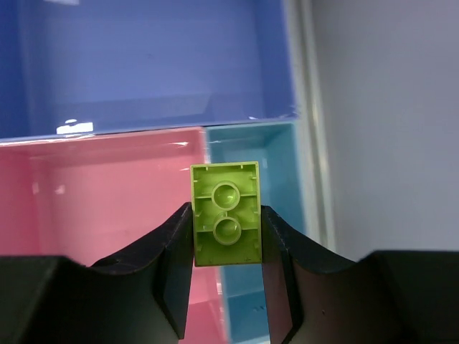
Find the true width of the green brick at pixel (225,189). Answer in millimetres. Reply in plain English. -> A gripper closing on the green brick at pixel (225,189) needs an opening of about 30 millimetres.
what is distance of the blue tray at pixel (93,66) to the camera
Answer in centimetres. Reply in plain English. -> Seen from the camera, the blue tray at pixel (93,66) lies at a depth of 25.6 centimetres.
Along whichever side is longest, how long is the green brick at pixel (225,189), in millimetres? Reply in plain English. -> Along its longest axis, the green brick at pixel (225,189) measures 45 millimetres.
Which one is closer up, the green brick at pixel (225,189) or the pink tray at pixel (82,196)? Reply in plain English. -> In the comparison between the green brick at pixel (225,189) and the pink tray at pixel (82,196), the closer to the camera is the green brick.
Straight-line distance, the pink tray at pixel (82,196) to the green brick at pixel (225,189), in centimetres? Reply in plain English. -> The real-world distance between the pink tray at pixel (82,196) and the green brick at pixel (225,189) is approximately 17.8 centimetres.
